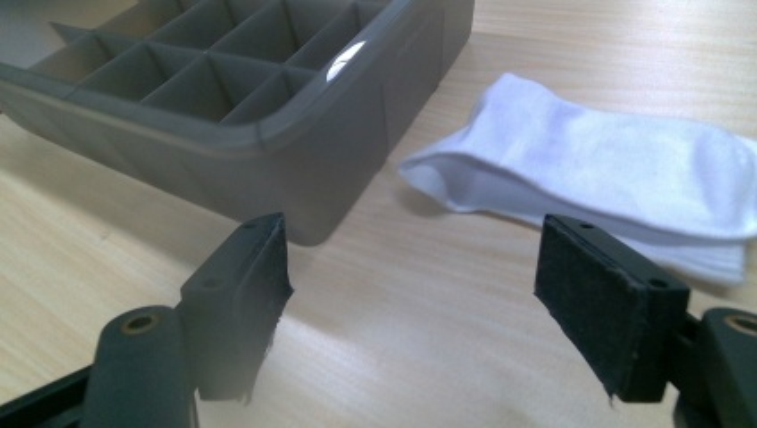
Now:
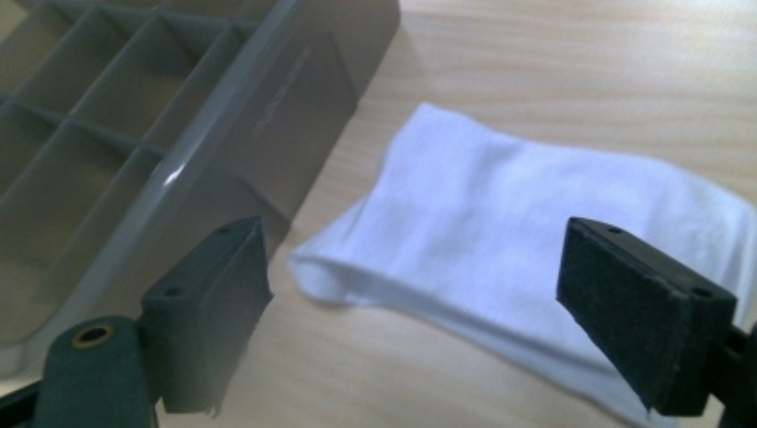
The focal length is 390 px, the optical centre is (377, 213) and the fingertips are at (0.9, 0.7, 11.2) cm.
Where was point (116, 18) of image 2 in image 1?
[234, 2]
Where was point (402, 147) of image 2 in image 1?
[497, 94]
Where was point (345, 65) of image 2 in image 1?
[442, 43]
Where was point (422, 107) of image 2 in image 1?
[505, 75]
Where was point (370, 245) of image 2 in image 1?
[485, 144]
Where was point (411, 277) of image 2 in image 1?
[519, 168]
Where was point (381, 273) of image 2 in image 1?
[495, 161]
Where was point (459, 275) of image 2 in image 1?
[553, 175]
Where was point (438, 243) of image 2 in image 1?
[534, 152]
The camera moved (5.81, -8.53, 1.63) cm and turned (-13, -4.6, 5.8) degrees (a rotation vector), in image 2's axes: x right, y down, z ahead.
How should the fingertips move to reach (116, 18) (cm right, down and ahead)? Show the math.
In image 1: (234, 2)
Lens distortion: small
Corrected for the turn = (234, 2) rotated by (13, 4.6, -5.8) degrees = (221, -104)
Parallax in y = -104 - 18 = -122 px
Pixels from centre = -104 - 213 = -317 px
Depth = (focal length * move down - pixels from centre * move ahead) / parallax = (390 * (-8.53) - (-317) * 1.63) / (-122) = (-3326.7 - (-516.71)) / (-122) = -2809.99 / (-122) = 23.0 cm
Right of the camera ≈ -15.6 cm
Down from the camera ≈ -11.7 cm
Offset = (right, down, depth) - fingertips = (-15.6, -11.7, 23.0) - (0.9, 0.7, 11.2) = (-16.5, -12.4, 11.8) cm
Between the fingers? no
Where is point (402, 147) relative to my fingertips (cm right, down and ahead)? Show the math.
In image 1: (497, 94)
Lens distortion: small
Corrected for the turn = (497, 94) rotated by (13, 4.6, -5.8) degrees = (528, -33)
Parallax in y = -33 - 147 = -180 px
Pixels from centre = -33 - 213 = -246 px
Depth = (focal length * move down - pixels from centre * move ahead) / parallax = (390 * (-8.53) - (-246) * 1.63) / (-180) = (-3326.7 - (-400.98)) / (-180) = -2925.72 / (-180) = 16.3 cm
Right of the camera = (x - centre x) * depth / focal length = (402 - 377) * 16.3 / 390 = 1.0 cm
Down from the camera = (y - centre y) * depth / focal length = (147 - 213) * 16.3 / 390 = -2.8 cm
Offset = (right, down, depth) - fingertips = (1.0, -2.8, 16.3) - (0.9, 0.7, 11.2) = (0.1, -3.5, 5.1) cm
Between the fingers? no
